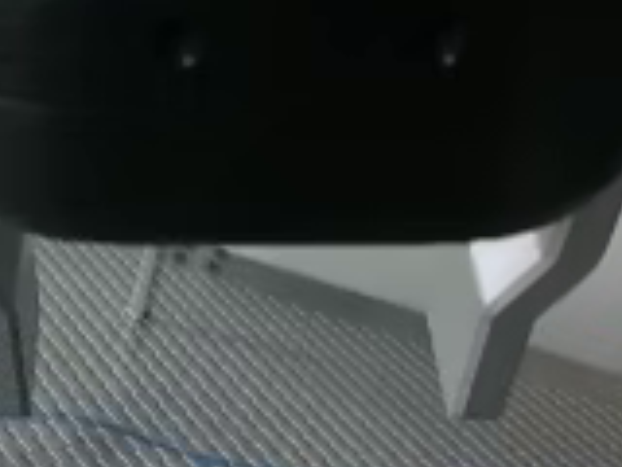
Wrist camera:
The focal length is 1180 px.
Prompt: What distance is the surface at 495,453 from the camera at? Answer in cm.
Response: 86.0

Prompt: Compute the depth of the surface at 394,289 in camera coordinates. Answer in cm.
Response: 146.3

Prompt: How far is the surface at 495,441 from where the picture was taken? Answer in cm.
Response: 87.5

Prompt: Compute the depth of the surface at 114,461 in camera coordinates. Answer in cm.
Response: 72.3

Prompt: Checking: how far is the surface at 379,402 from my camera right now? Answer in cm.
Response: 87.7

